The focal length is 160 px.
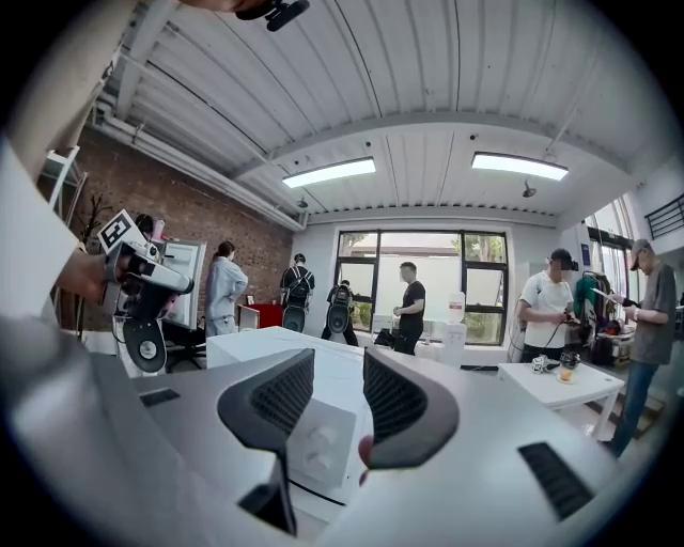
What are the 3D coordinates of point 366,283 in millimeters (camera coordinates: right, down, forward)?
(516, 249, 3055)

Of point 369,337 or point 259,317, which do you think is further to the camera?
point 369,337

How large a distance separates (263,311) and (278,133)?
7.727 ft

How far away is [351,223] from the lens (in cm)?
310.1

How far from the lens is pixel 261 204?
232.5 centimetres

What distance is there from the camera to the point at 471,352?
6.506 feet

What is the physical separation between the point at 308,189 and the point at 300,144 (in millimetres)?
1045

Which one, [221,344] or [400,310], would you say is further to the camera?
[400,310]

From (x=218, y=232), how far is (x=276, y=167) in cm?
125.4

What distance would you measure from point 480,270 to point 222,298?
12.184 ft

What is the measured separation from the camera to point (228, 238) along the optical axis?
7.104 feet

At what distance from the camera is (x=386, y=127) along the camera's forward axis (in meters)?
1.08

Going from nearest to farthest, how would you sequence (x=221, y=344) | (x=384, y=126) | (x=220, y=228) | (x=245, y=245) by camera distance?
(x=221, y=344) → (x=384, y=126) → (x=220, y=228) → (x=245, y=245)

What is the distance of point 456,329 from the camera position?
1897mm

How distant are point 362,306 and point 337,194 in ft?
6.77

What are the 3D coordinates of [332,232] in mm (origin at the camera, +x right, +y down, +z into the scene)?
(-127, -788, 3254)

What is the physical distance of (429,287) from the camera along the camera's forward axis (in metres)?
2.62

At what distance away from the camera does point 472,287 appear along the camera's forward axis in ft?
7.65

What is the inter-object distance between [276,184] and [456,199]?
2904 millimetres

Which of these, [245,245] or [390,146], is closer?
[390,146]

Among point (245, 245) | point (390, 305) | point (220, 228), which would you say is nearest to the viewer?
point (220, 228)

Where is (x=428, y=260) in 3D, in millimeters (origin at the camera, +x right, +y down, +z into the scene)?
(1604, -191, 2693)

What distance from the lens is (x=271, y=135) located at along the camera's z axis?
4.587 feet
